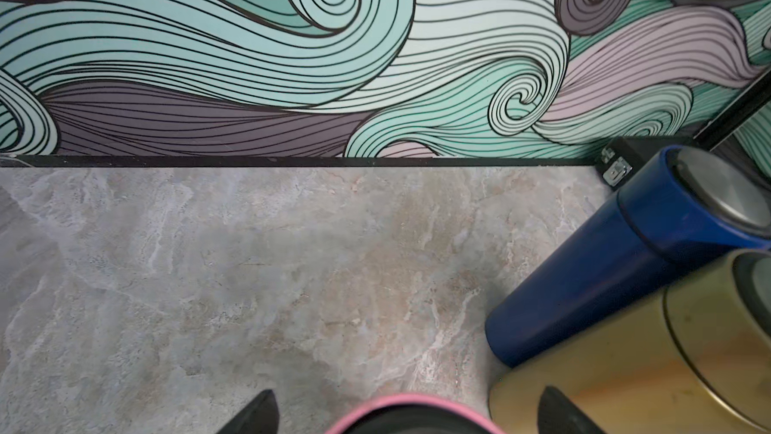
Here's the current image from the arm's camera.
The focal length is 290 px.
* **gripper-frame in-plane fingertip move to the steel lid near 730,197:** 6.2 in right, 1.5 in up
* **the steel lid near 730,197 ahead of fingertips along the approach axis:** 2.8 in
